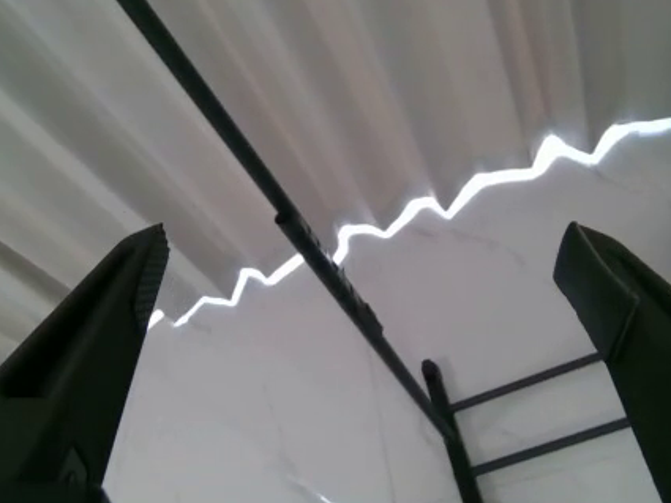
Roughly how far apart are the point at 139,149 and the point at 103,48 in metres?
0.224

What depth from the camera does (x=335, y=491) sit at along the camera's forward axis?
1.109 metres

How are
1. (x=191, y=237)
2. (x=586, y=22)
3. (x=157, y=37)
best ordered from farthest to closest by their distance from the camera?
(x=191, y=237) > (x=586, y=22) > (x=157, y=37)

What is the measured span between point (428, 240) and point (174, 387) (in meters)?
0.809

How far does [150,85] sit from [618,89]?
99.2 cm

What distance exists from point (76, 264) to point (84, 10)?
0.661 meters

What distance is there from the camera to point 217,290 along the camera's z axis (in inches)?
58.32

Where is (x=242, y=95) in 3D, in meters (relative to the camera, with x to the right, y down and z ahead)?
(-0.188, -0.310, 1.017)

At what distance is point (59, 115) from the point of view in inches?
38.63

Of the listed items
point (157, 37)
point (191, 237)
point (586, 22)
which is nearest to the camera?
point (157, 37)

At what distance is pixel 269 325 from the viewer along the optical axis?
1.407 m

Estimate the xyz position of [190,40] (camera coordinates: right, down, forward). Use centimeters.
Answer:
(-26.4, -38.2, 91.9)

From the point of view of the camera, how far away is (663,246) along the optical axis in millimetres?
1112

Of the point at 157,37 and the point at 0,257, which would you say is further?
the point at 0,257

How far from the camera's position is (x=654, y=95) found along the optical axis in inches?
45.79

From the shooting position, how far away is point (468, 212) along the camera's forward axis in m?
1.342

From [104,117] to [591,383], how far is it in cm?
109.8

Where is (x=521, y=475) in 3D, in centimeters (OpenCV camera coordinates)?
(35.5, 43.1, 99.0)

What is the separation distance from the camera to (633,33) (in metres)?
1.049

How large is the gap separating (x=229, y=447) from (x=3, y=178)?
0.802 metres

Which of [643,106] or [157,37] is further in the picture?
[643,106]

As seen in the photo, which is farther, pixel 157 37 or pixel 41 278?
pixel 41 278

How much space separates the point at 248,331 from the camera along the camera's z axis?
1.424 meters
